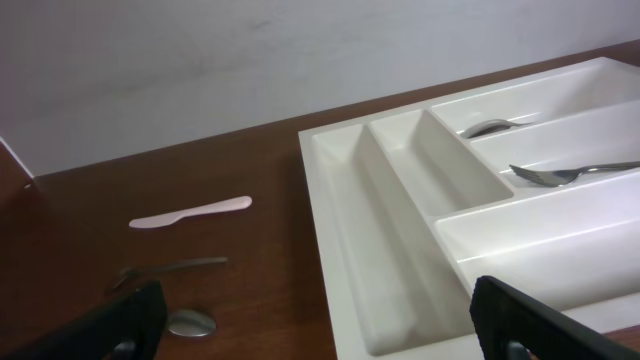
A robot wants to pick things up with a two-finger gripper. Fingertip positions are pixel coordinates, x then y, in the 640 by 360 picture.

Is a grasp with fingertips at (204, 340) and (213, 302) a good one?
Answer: No

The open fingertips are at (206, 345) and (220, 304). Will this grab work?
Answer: No

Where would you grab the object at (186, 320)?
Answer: [[181, 345], [199, 304]]

